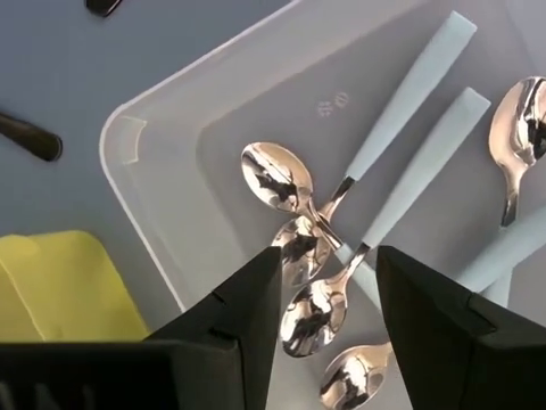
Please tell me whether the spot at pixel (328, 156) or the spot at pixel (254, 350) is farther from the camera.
spot at pixel (328, 156)

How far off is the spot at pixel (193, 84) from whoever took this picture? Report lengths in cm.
15.1

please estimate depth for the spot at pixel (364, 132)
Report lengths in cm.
18.3

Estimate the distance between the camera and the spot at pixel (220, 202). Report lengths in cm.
20.6

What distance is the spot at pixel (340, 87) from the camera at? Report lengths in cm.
18.2

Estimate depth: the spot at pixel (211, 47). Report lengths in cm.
19.6

